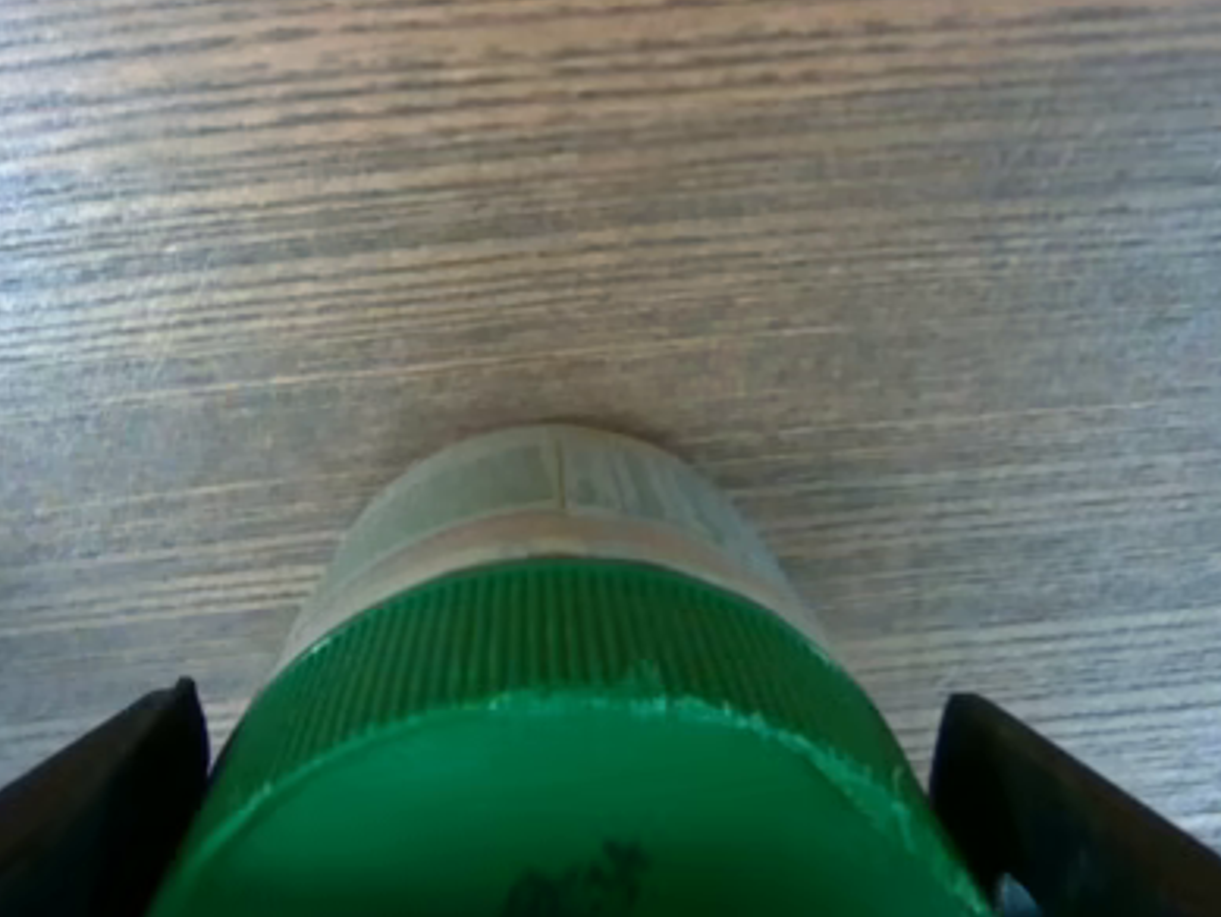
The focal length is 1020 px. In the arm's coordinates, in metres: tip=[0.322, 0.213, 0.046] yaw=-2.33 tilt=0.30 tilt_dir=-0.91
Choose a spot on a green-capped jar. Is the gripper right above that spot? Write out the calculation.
Green-capped jar: pixel (563, 717)
Spot straight below the gripper: (550, 551)
Offset right in the picture ≈ 0.000 m
Offset up in the picture ≈ 0.016 m (measured in the arm's xy plane; from this camera angle, the point appears below the landing spot)
Picture right, in the arm's axes = (cos(yaw), sin(yaw)) = (cos(-2.33), sin(-2.33)) = (-0.688, -0.725)
Picture up, in the arm's axes = (-sin(yaw), cos(yaw)) = (0.725, -0.688)
Move = offset right × picture right + offset up × picture up = 0.000 × (-0.688, -0.725) + 0.016 × (0.725, -0.688) = (0.012, -0.011) m
Target = tip + move = (0.322, 0.213) + (0.012, -0.011) = (0.334, 0.202) m
Length of the move = √(0.012² + (-0.011)²) = 0.016 m
Lined up (within 0.02 m)? 0.016 < 0.02, so yes
